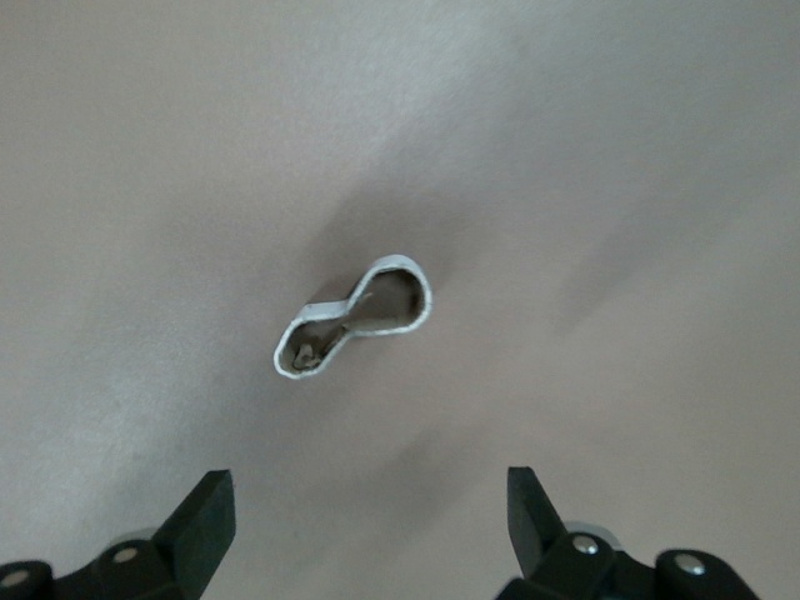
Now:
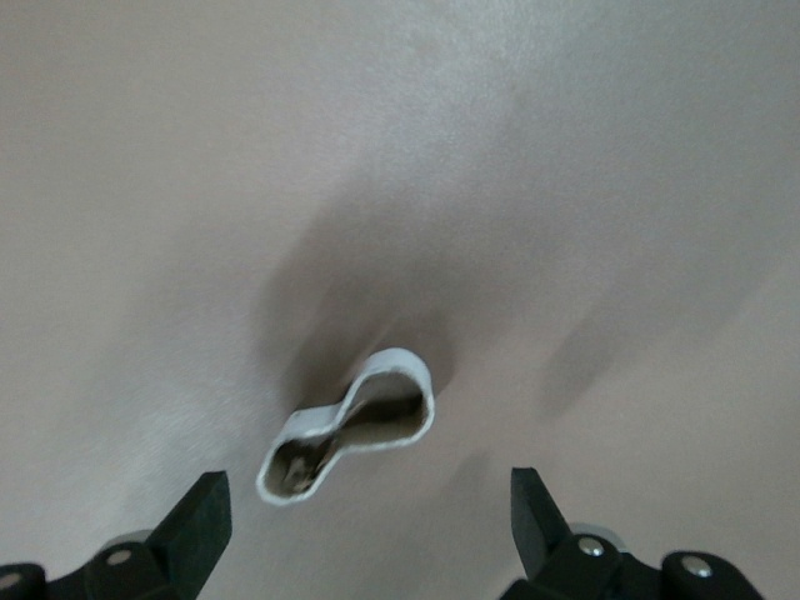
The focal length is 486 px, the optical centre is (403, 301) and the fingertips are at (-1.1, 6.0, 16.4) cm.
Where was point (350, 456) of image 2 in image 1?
[356, 338]
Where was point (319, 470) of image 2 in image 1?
[328, 350]
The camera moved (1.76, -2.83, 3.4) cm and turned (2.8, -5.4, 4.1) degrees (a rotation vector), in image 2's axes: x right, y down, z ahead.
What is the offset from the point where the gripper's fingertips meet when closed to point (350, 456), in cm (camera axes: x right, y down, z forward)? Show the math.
In image 1: (356, 338)
Lens distortion: small
Corrected for the turn = (356, 338) rotated by (-2.8, 5.4, -4.1) degrees = (405, 363)
Shift in y = 363 - 456 = -93 px
Pixels from centre = 363 - 301 = 62 px
Depth = (focal length × move down - pixels from centre × move ahead) / shift = (486 × (-2.83) - 62 × 3.4) / (-93) = (-1375.38 - 210.8) / (-93) = -1586.18 / (-93) = 17.1 cm
Right of the camera = (x - centre x) × depth / focal length = (350 - 403) × 17.1 / 486 = -1.9 cm
Down from the camera = (y - centre y) × depth / focal length = (456 - 301) × 17.1 / 486 = 5.5 cm
Offset = (right, down, depth) - fingertips = (-1.9, 5.5, 17.1) - (-1.1, 6.0, 16.4) = (-0.8, -0.5, 0.7) cm
Between the fingers? maybe
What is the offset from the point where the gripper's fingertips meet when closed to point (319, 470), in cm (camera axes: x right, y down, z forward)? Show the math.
In image 1: (328, 350)
Lens distortion: small
Corrected for the turn = (328, 350) rotated by (-2.8, 5.4, -4.1) degrees = (379, 377)
Shift in y = 377 - 470 = -93 px
Pixels from centre = 377 - 301 = 76 px
Depth = (focal length × move down - pixels from centre × move ahead) / shift = (486 × (-2.83) - 76 × 3.4) / (-93) = (-1375.38 - 258.4) / (-93) = -1633.78 / (-93) = 17.6 cm
Right of the camera = (x - centre x) × depth / focal length = (319 - 403) × 17.6 / 486 = -3.0 cm
Down from the camera = (y - centre y) × depth / focal length = (470 - 301) × 17.6 / 486 = 6.1 cm
Offset = (right, down, depth) - fingertips = (-3.0, 6.1, 17.6) - (-1.1, 6.0, 16.4) = (-1.9, 0.1, 1.2) cm
Between the fingers? maybe
